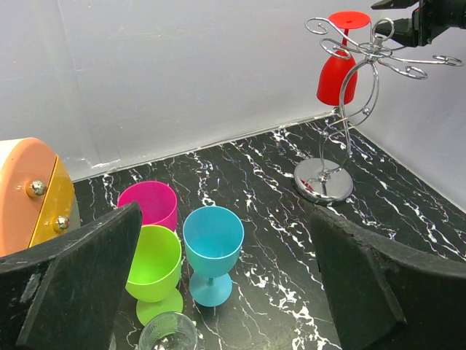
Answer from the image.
Query: From which side should air be blown at the pink cup seen at (x=156, y=198) to move it toward the photo's middle, right or left?
Result: Left
Query: With y measured upward from the image's bottom edge, is the y of the pink cup seen at (x=156, y=198) less than the y of the green cup seen at (x=159, y=251)?
Result: No
Query: Which border of the image, left or right, is nearer to the green cup seen at (x=159, y=251)?
Result: Left
